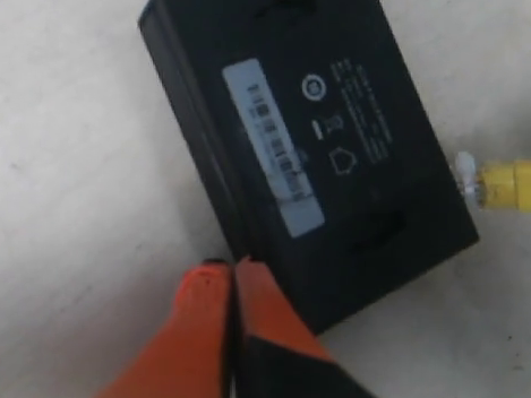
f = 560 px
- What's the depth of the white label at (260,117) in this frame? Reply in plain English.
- The white label at (260,117) appears at a camera distance of 11.9 cm.
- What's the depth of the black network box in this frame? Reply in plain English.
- The black network box appears at a camera distance of 12.2 cm.
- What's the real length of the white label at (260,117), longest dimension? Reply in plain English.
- In the real world, the longest dimension of the white label at (260,117) is about 3.9 cm.
